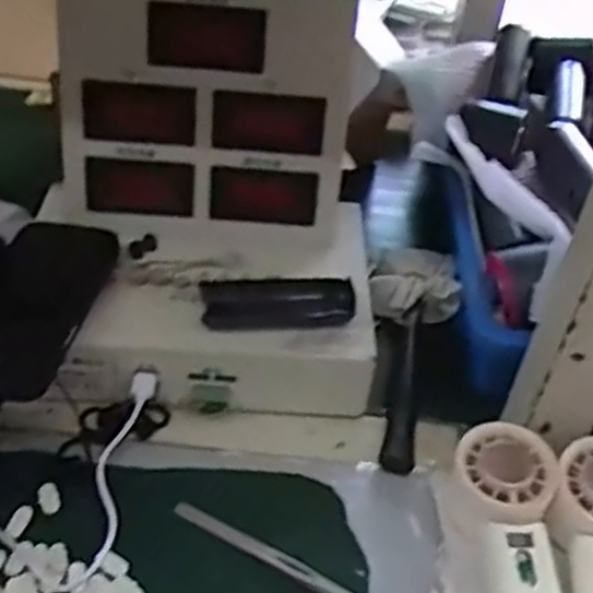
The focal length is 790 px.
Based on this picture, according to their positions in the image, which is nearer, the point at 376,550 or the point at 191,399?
the point at 376,550

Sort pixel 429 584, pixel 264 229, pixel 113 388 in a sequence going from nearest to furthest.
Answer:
pixel 429 584
pixel 113 388
pixel 264 229

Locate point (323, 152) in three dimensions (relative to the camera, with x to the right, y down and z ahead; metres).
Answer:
(0.019, -0.103, 0.559)

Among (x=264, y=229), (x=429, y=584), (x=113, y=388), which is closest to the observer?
(x=429, y=584)

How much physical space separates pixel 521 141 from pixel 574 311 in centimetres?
24.9

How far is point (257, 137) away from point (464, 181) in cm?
17.5

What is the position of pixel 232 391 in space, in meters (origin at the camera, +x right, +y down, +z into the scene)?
(-0.042, 0.062, 0.523)

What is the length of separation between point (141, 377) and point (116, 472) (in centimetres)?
6.1

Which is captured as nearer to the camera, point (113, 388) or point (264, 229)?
point (113, 388)

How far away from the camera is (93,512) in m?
0.459

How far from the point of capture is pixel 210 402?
51.7cm

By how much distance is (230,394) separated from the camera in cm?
52.4

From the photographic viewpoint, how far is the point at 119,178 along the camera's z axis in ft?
1.840

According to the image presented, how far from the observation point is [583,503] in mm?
455

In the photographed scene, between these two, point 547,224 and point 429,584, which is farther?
point 547,224

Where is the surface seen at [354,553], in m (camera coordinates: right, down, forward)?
(0.034, 0.151, 0.475)

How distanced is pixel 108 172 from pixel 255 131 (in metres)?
0.108

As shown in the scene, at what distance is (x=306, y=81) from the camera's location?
53.6 centimetres

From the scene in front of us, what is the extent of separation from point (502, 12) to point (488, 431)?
46.1 centimetres

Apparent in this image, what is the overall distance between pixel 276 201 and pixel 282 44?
0.112 m

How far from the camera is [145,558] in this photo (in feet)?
1.489

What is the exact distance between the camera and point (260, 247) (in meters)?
0.581

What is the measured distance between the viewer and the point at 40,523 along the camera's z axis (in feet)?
1.548
